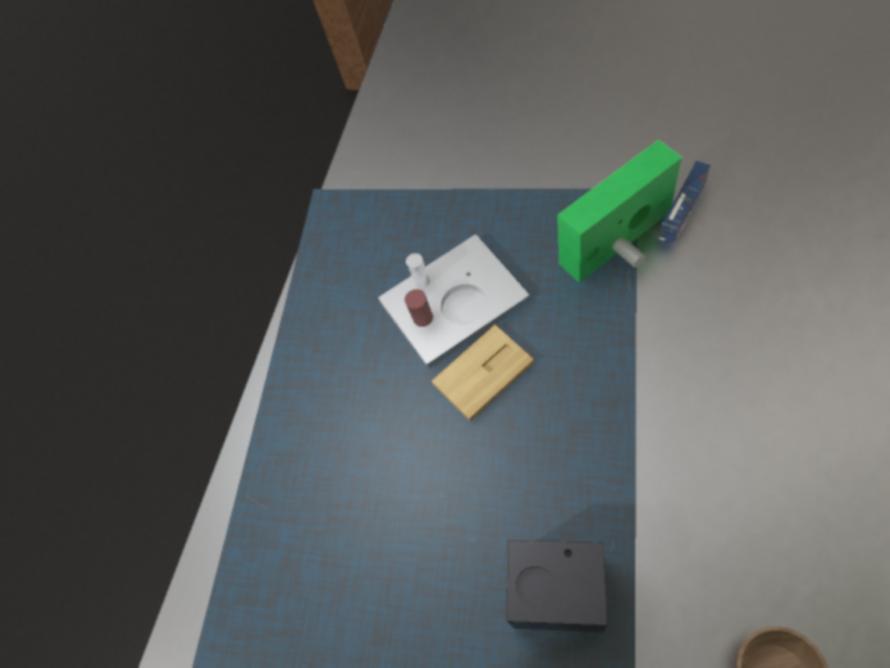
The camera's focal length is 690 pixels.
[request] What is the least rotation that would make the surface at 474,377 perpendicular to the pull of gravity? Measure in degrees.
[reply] 0 deg
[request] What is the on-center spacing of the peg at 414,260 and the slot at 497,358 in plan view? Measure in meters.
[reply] 0.11 metres
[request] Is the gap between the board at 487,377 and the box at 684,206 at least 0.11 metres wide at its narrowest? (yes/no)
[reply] yes
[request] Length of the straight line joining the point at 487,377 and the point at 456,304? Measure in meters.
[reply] 0.09 metres
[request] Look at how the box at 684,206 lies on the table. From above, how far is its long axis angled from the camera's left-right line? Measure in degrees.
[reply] 59 deg
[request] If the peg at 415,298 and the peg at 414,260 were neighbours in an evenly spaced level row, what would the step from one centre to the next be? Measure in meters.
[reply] 0.04 metres
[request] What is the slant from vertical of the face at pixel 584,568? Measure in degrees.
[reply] 90 deg
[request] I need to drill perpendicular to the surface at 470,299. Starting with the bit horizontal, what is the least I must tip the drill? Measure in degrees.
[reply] 90 deg
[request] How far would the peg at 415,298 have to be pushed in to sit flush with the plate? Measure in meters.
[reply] 0.04 metres
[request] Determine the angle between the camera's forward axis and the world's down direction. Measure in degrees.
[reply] 29 deg
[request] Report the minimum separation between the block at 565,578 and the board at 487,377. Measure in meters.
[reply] 0.12 metres
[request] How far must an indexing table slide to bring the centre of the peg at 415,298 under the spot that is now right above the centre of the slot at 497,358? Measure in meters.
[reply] 0.09 metres
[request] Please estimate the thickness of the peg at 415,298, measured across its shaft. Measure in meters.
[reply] 0.02 metres
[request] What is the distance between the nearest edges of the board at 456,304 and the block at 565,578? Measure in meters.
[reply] 0.19 metres
